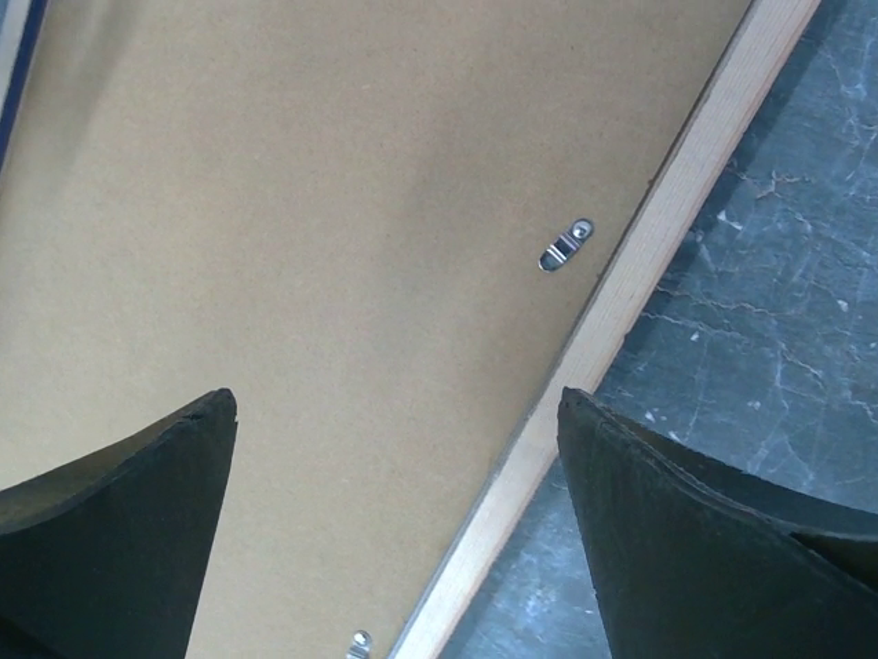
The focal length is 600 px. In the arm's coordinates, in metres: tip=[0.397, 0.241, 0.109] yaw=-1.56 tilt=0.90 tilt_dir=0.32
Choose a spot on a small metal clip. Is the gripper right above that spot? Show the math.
Small metal clip: at (558, 251)
Spot straight below the gripper: (478, 368)
Gap right in the image ≈ 0.030 m
Gap up in the image ≈ 0.044 m
Image right, in the arm's axes = (cos(yaw), sin(yaw)) = (cos(-1.56), sin(-1.56)) = (0.011, -1.000)
Image up, in the arm's axes = (-sin(yaw), cos(yaw)) = (1.000, 0.011)
Move = gap right × image right + gap up × image up = 0.030 × (0.011, -1.000) + 0.044 × (1.000, 0.011) = (0.044, -0.030) m
New position = tip + move = (0.397, 0.241) + (0.044, -0.030) = (0.441, 0.211) m
Length of the move = √(0.044² + (-0.030)²) = 0.053 m
Lined up (within 0.02 m)? 0.053 ≥ 0.02, so no
